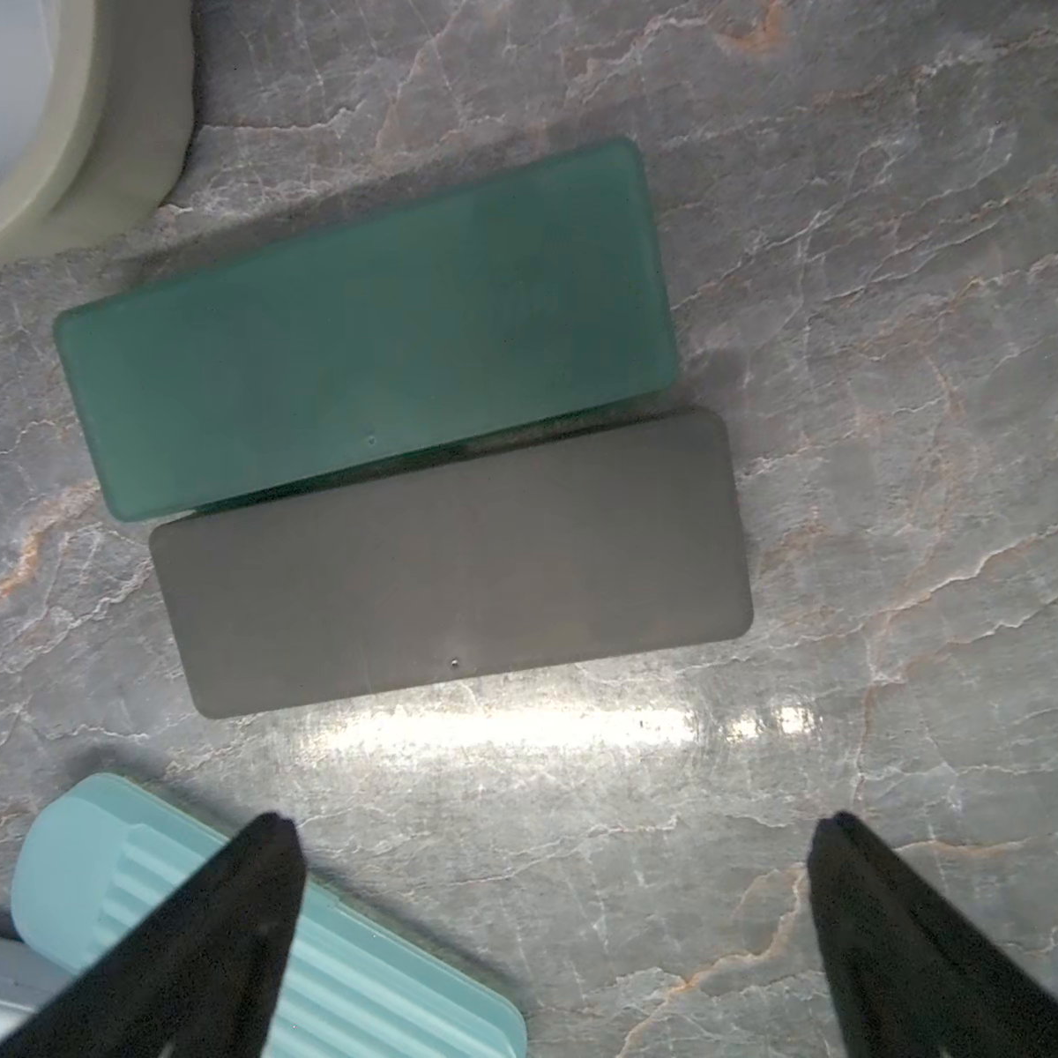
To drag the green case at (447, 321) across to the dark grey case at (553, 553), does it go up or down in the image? Down
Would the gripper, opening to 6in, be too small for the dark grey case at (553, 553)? No
